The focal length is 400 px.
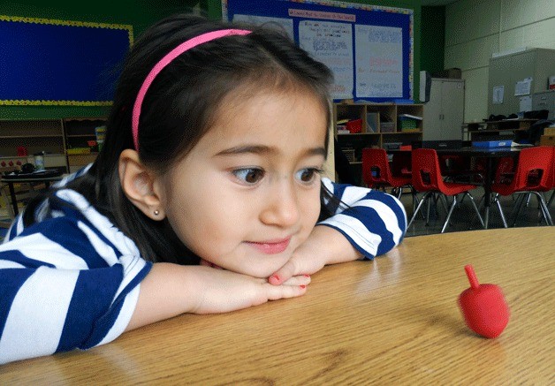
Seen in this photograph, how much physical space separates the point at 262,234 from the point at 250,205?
4cm

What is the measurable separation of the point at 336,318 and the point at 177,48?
40 cm

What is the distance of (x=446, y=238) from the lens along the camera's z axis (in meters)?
0.72

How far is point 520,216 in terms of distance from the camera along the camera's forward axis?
3785 mm

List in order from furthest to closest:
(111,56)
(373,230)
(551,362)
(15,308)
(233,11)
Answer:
(111,56) → (233,11) → (373,230) → (15,308) → (551,362)

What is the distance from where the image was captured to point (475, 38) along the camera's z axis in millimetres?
7570

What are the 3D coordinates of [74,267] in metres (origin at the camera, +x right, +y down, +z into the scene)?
(-0.24, 0.09, 0.48)

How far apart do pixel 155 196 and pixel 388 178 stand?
3380 mm

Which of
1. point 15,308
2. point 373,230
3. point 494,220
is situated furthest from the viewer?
point 494,220

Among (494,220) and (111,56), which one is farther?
(111,56)

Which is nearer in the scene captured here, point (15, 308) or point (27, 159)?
point (15, 308)

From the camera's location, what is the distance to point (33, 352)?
1.15 feet

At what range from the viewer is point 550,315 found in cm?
39

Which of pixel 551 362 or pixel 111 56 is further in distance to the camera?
pixel 111 56

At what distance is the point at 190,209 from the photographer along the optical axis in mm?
494

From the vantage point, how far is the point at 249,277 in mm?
493

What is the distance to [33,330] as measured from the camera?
354 millimetres

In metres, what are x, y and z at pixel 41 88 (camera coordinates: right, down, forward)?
(-3.17, -1.40, 5.39)

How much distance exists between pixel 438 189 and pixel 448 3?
643 centimetres

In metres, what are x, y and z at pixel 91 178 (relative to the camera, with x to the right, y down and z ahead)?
(-0.30, -0.02, 0.65)

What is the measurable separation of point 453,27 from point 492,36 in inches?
35.1

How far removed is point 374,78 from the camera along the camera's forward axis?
5793 millimetres

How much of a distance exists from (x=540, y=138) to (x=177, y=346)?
504cm
